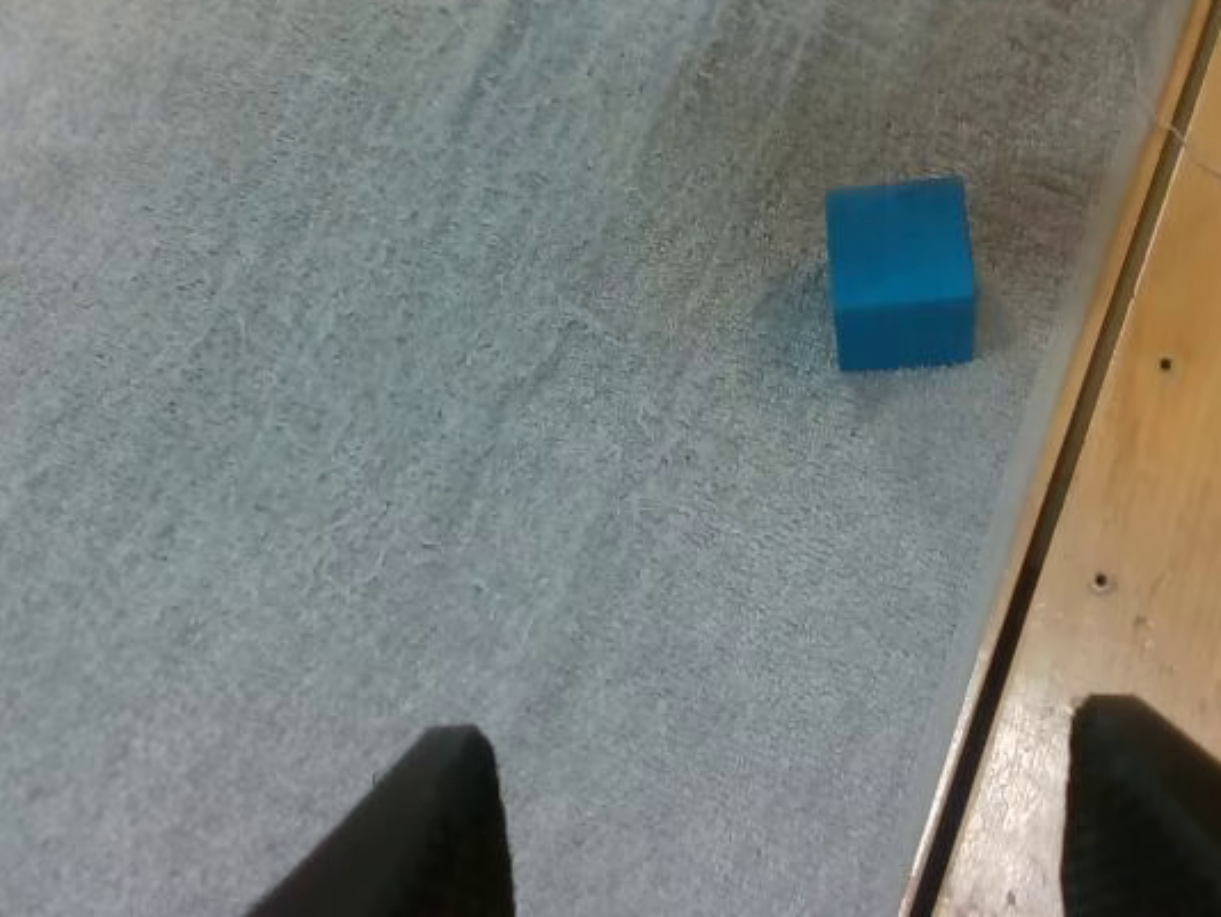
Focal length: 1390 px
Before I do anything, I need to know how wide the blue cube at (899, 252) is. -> 3.9 centimeters
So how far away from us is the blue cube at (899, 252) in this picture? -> 38.8 centimeters
